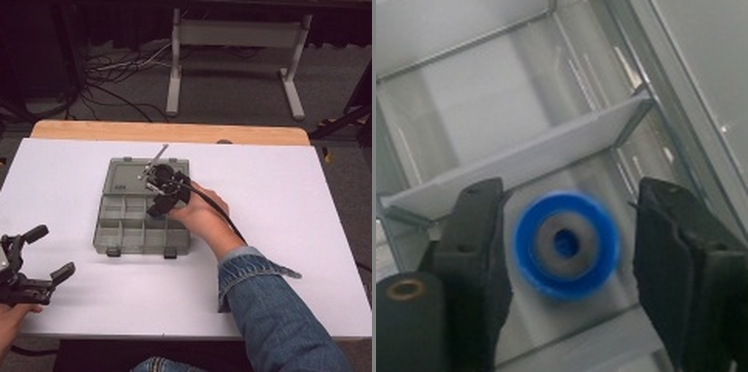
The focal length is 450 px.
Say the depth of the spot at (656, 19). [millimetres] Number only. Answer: 142
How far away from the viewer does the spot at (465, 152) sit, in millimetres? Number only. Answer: 136
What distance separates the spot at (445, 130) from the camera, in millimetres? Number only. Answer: 136
